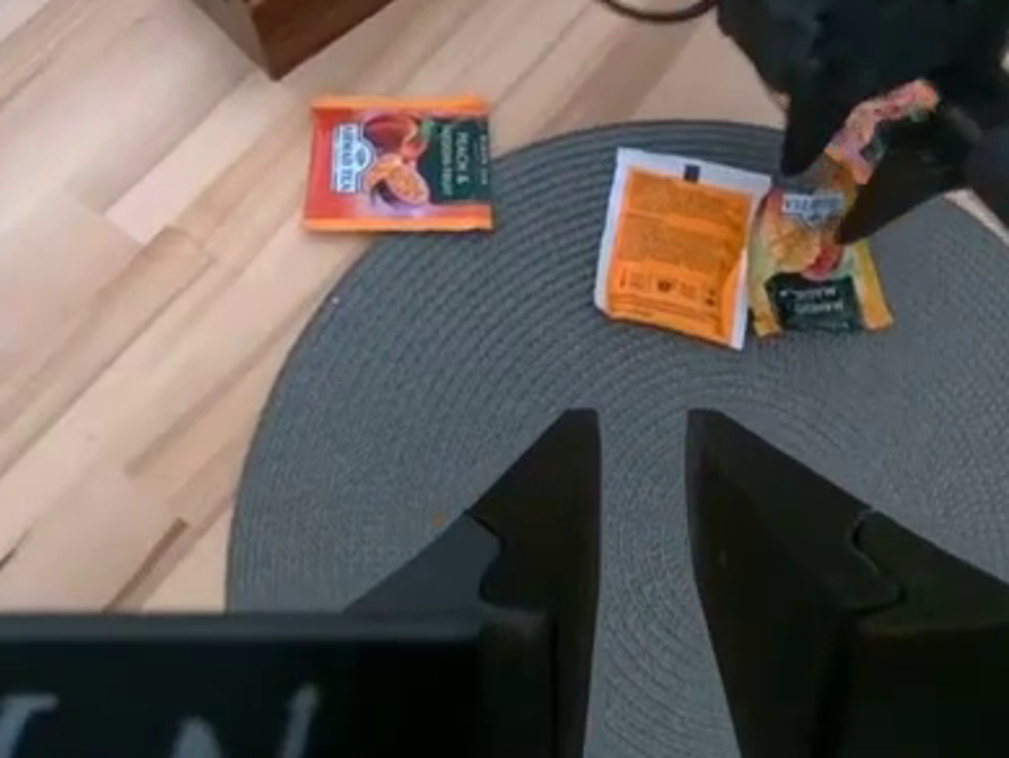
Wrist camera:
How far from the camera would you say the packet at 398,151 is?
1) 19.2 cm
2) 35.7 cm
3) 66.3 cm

2)

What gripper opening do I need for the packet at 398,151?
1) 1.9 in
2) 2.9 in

2)

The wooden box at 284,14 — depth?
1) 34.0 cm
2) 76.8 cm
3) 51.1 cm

1)

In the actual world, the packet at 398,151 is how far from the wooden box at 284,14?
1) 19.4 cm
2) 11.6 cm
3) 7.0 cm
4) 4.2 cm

3)

